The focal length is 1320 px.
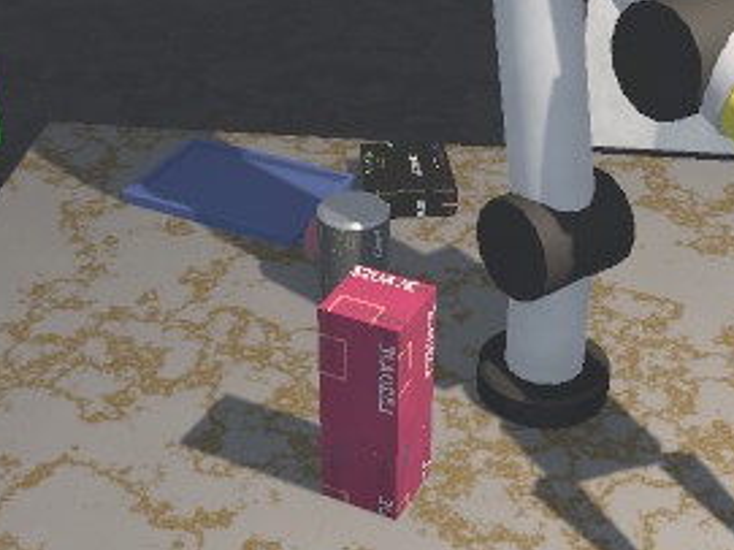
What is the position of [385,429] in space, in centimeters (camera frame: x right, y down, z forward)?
(1.6, 12.4, 106.4)

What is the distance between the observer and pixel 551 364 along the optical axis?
3.924 feet

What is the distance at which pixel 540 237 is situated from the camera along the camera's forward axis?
43.12 inches

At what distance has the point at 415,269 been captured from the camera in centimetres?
143.1

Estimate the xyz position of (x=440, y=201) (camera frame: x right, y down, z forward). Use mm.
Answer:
(85, -84, 1512)

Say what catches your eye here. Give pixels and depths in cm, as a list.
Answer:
- can (350, 237): 130.4 cm
- tray (239, 191): 156.8 cm
- box (375, 388): 104.6 cm

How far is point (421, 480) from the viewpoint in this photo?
3.760 ft

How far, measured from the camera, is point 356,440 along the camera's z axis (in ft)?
3.56

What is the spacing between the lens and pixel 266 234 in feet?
4.84

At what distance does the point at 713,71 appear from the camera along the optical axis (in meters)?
0.95

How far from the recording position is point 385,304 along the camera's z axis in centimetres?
103.3
